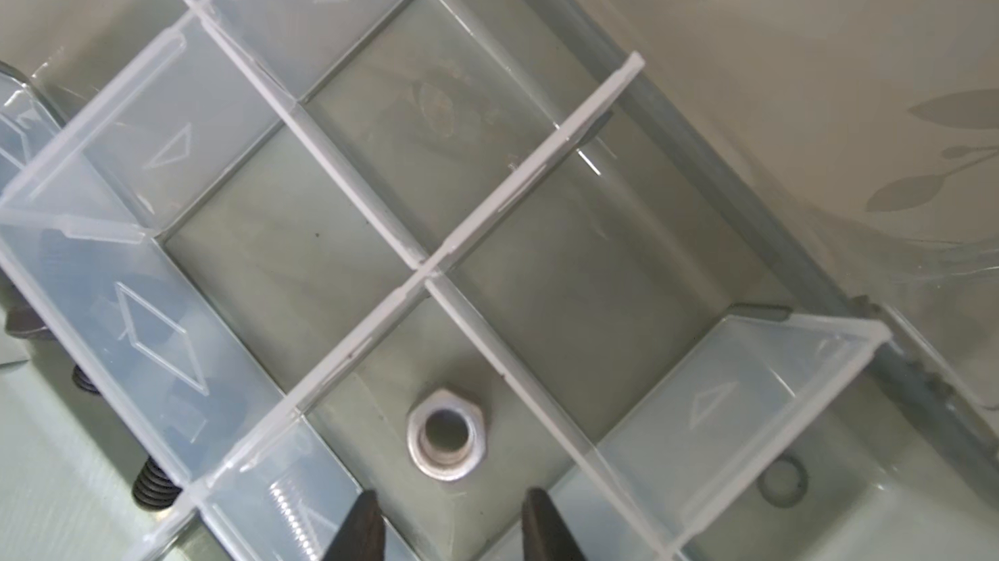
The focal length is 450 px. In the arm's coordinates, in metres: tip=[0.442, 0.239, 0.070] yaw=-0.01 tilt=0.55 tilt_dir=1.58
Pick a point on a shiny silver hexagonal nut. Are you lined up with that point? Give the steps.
Shiny silver hexagonal nut: at (444, 424)
Spot straight below the gripper: (450, 439)
Gap right in the picture: about -0.002 m
Gap up in the picture: about 0.004 m
Picture right, in the arm's axes = (cos(yaw), sin(yaw)) = (cos(-0.01), sin(-0.01)) = (1.000, -0.010)
Picture up, in the arm's axes = (-sin(yaw), cos(yaw)) = (0.010, 1.000)
Move = gap right * picture right + gap up * picture up = -0.002 * (1.000, -0.010) + 0.004 * (0.010, 1.000) = (-0.002, 0.004) m
New position = tip + move = (0.442, 0.239) + (-0.002, 0.004) = (0.440, 0.243) m
Length of the move = sqrt((-0.002)^2 + 0.004^2) = 0.004 m
Lined up (within 0.02 m)? 0.004 < 0.02, so yes
